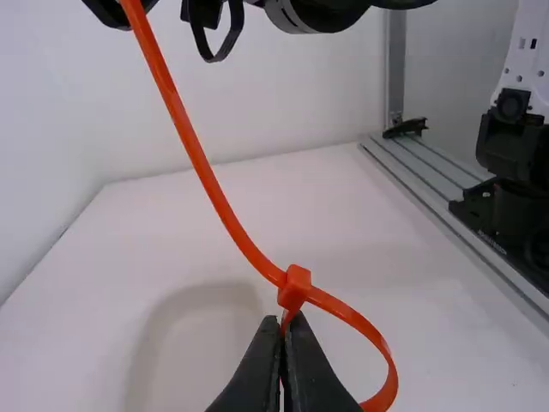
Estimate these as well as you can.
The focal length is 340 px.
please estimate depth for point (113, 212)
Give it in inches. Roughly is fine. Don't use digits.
twenty-eight inches
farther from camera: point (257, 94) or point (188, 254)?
point (257, 94)
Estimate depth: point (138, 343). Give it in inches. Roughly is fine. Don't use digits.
fifteen inches
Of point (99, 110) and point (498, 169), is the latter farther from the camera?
no
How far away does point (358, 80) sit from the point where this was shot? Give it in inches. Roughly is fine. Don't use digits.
thirty-two inches
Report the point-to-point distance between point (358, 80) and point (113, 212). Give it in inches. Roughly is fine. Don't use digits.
twenty-five inches
